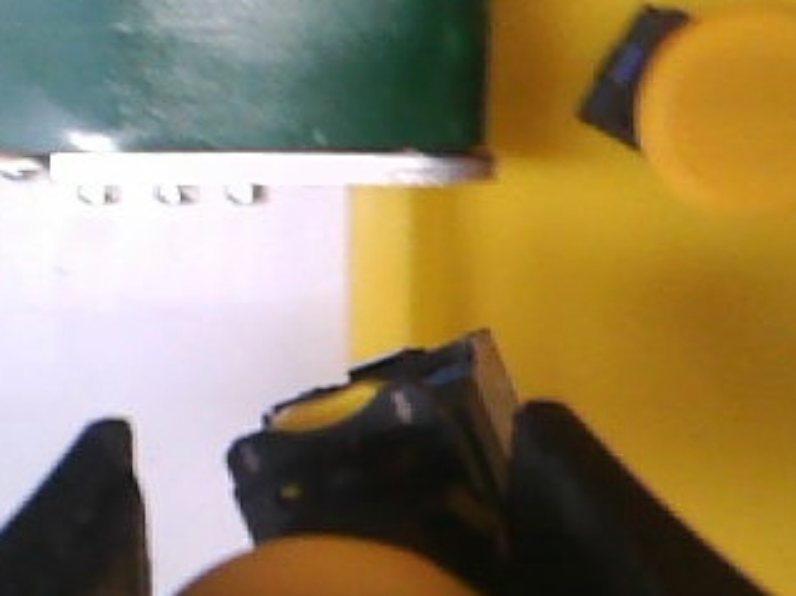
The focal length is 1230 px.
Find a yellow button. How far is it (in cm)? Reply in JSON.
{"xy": [754, 103], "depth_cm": 20.7}
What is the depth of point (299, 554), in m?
0.101
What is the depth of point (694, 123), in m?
0.208
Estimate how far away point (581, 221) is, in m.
0.286
